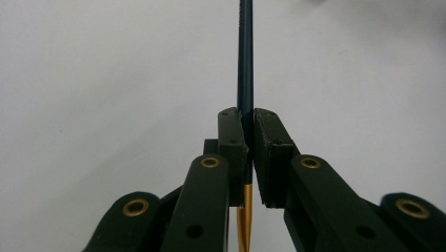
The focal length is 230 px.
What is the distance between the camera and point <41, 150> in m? 0.158
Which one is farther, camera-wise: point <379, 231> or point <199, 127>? point <199, 127>
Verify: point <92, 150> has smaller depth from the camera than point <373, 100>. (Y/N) Y
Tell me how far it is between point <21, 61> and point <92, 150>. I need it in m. 0.103
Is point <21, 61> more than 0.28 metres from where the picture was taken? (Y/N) N
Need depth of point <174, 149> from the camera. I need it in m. 0.172
